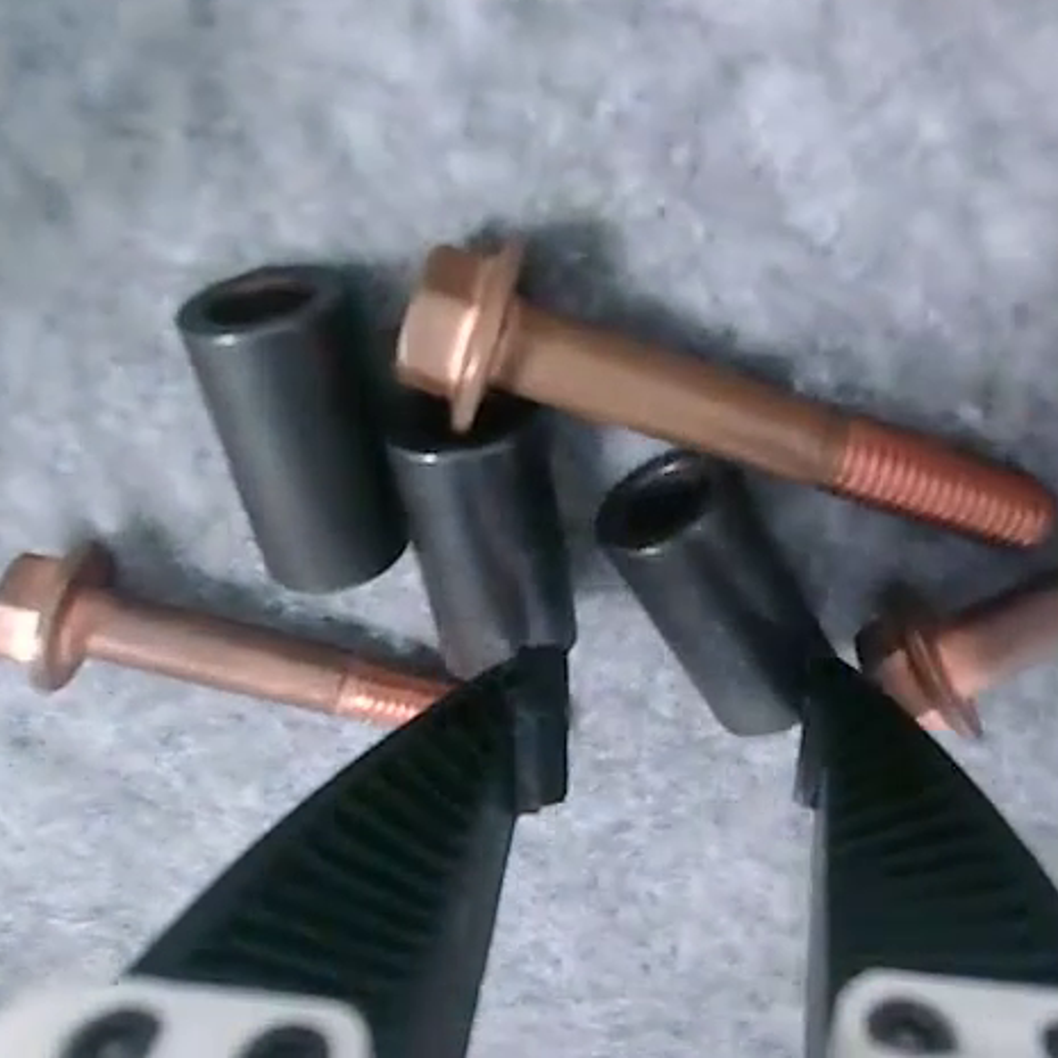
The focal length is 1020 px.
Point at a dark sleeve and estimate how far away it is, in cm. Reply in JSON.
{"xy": [713, 585], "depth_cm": 11.7}
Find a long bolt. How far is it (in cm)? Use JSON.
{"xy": [699, 424], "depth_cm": 11.1}
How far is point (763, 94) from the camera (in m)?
0.101
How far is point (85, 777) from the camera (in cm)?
17.5
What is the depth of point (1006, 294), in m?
0.110
